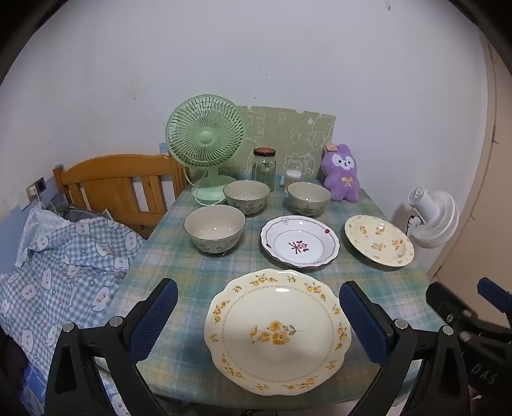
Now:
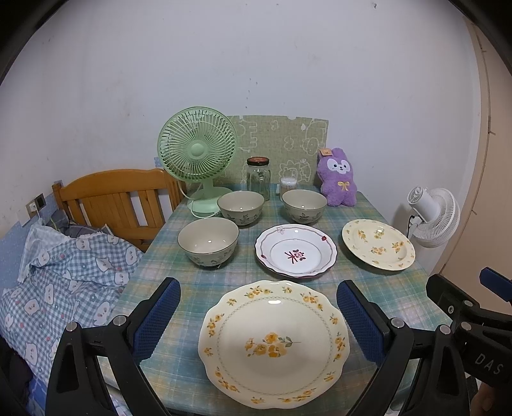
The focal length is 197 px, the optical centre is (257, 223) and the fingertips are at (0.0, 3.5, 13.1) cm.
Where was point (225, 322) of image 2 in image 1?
[230, 308]
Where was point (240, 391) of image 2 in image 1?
[245, 378]
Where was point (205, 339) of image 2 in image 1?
[211, 325]
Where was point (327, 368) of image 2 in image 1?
[329, 356]
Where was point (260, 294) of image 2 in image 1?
[265, 282]
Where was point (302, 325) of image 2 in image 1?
[306, 314]
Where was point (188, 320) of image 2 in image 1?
[192, 306]
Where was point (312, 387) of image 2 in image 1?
[315, 375]
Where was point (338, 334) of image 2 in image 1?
[339, 324]
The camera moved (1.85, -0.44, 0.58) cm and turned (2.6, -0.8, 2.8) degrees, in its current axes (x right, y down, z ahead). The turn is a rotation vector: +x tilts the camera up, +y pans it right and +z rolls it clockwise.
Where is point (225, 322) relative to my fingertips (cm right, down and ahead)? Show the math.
In image 1: (230, 308)
Lens distortion: too large to triangulate
Estimated depth: about 27.8 cm
Right of the camera: about -5.1 cm
Down from the camera: about 15.4 cm
From the fingertips = (right, down, depth) - fingertips = (-5.1, 15.4, 27.8) - (0.0, 3.5, 13.1) = (-5.1, 11.9, 14.7) cm
Between the fingers? no
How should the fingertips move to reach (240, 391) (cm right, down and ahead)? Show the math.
In image 1: (245, 378)
Lens distortion: too large to triangulate
Estimated depth: about 17.7 cm
Right of the camera: about -2.1 cm
Down from the camera: about 20.9 cm
From the fingertips = (right, down, depth) - fingertips = (-2.1, 20.9, 17.7) - (0.0, 3.5, 13.1) = (-2.1, 17.4, 4.6) cm
Between the fingers? no
